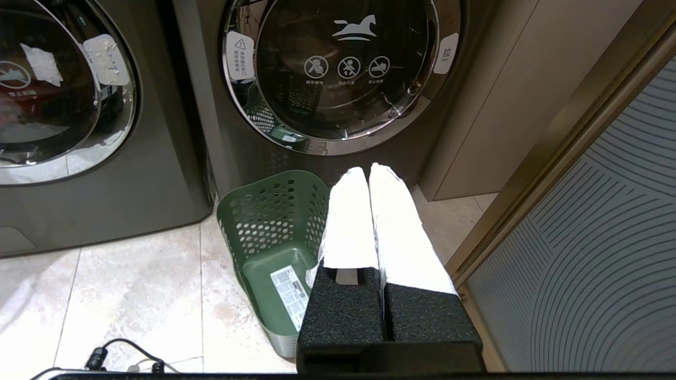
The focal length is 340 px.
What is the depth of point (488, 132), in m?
0.97
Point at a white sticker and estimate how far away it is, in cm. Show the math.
Pixel: (238, 43)
Opposite edges: (239, 33), (240, 79)
Size in the image = sqrt((240 - 239)^2 + (79 - 33)^2) = 46 px
Actual size ≈ 9.1 cm
Depth = focal length * actual size / size in the image = 340 * 9.1 / 46 = 67.3 cm
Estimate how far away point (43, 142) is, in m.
0.73
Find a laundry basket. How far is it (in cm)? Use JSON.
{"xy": [271, 212], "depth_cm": 93.4}
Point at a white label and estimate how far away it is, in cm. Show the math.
Pixel: (102, 49)
Opposite edges: (93, 68), (121, 55)
Size in the image = sqrt((121 - 93)^2 + (68 - 55)^2) = 31 px
Actual size ≈ 5.9 cm
Depth = focal length * actual size / size in the image = 340 * 5.9 / 31 = 64.7 cm
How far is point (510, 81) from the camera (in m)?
0.84
